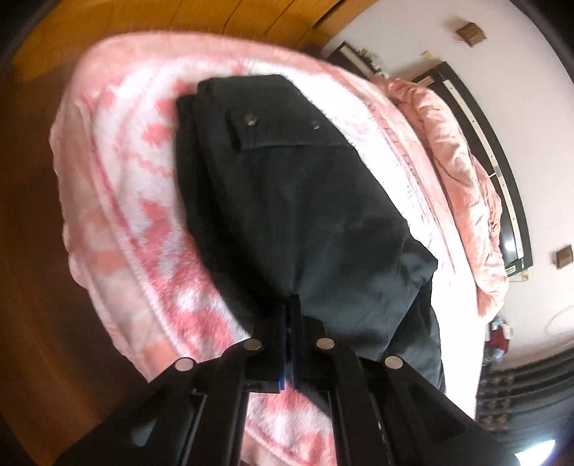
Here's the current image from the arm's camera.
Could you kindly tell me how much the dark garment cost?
Sorry, the photo can't show that.

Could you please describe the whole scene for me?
A folded dark garment lies on a bed with pink and white patterned bedding, and the black parts of a gripper reach in from the bottom edge. The view is tilted, with a brown floor on the left and a pale wall on the right.

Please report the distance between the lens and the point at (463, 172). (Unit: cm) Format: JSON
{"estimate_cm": 70.3}

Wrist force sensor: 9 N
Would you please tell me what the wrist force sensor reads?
It reads 9 N.

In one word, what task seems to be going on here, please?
Folding

